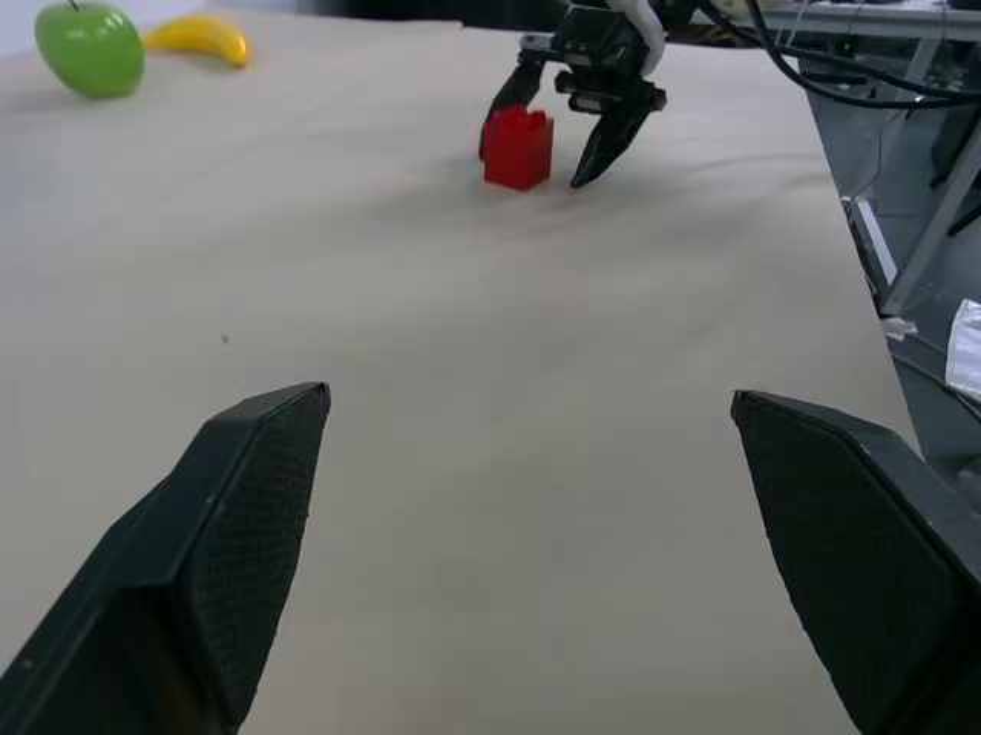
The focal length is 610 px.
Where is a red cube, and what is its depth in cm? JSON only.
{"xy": [518, 138], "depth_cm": 36.2}
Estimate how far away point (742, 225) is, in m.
0.33
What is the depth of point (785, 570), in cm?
8.4
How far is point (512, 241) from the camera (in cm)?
32.1
